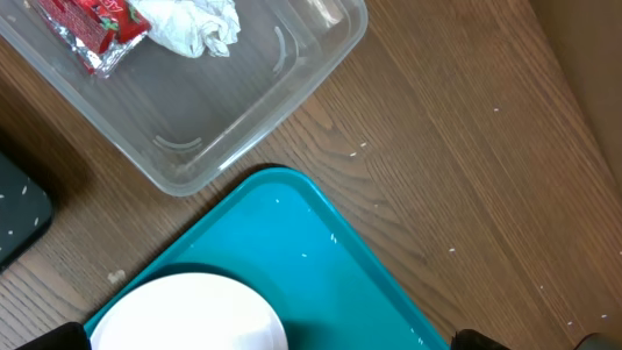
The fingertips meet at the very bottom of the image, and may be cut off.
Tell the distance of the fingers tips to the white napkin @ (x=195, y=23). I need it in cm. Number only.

25.7

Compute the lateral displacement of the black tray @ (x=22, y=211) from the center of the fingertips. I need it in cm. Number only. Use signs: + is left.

+19.8

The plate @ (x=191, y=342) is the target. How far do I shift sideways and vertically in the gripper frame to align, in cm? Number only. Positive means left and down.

(+7.5, +19.5)

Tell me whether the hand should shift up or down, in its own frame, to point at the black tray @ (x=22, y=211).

down

